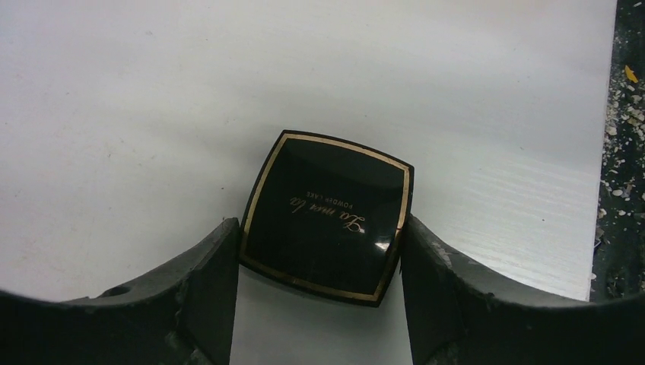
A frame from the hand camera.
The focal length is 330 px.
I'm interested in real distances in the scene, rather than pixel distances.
The vector from the spot at [448, 264] to the spot at [568, 84] has a length of 14.8 cm.
Given the spot at [538, 197] and the spot at [448, 264], the farther one from the lens is the spot at [538, 197].
In this image, the depth of the spot at [568, 84] is roughly 17.4 cm.
The 3D distance between the spot at [627, 214] and the spot at [469, 90] comes to 10.4 cm.
By my estimate, the spot at [627, 214] is 16.9 cm from the camera.
The estimated depth of the spot at [469, 90] from the camera is 17.4 cm.
